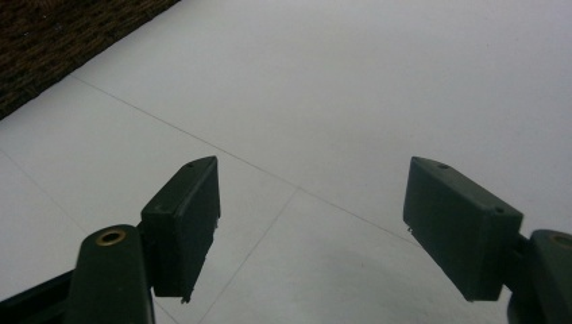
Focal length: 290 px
In terms of depth, which comes first from the camera: the basket located at column 54, row 41 or point column 112, row 220? Tell me briefly.
Looks like point column 112, row 220.
Which is closer to where the photo was taken from, point column 146, row 68 or point column 124, row 39? Tell me briefly.
Should be point column 146, row 68.
Which has more distance from the camera: point column 453, row 185 or point column 553, row 128? Answer in a sentence.
I think point column 553, row 128.
Out of point column 495, row 216 and point column 441, row 304, which is closer in? Answer in a sentence.
Point column 495, row 216 is in front.
Not the pixel distance, the real one: how far is point column 495, row 216 from the basket located at column 54, row 41? A rough figure will do. Tell me briefly.
Around 38 cm.
How far from point column 441, row 304 is point column 112, row 220? A rough figure will do. Tell me briefly.
About 19 cm, straight-line.
